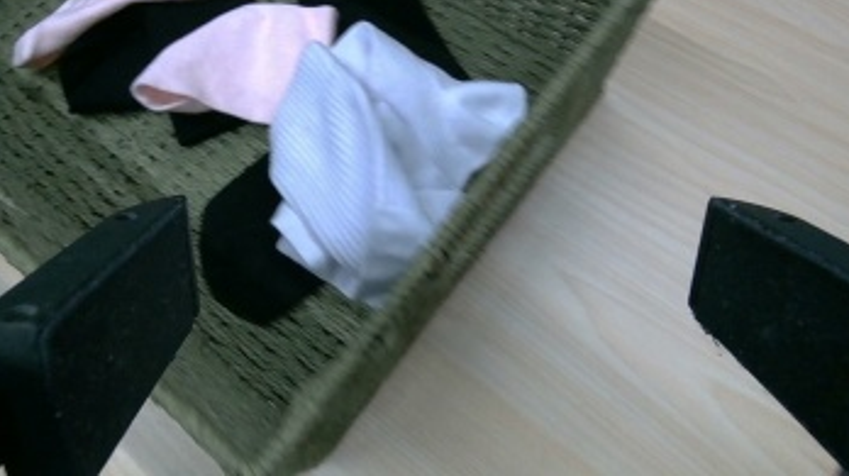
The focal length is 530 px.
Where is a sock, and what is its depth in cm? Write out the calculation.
Location: (259, 284)
Edges: (224, 190), (278, 316)
Size in the image = sqrt((278 - 224)**2 + (316 - 190)**2) = 137 px
Real size ~ 7.7 cm
Distance from the camera = focal length * real size / size in the image = 530 * 7.7 / 137 = 29.8 cm
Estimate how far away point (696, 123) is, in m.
0.30
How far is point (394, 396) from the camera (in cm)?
25.7
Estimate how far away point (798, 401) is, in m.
0.07
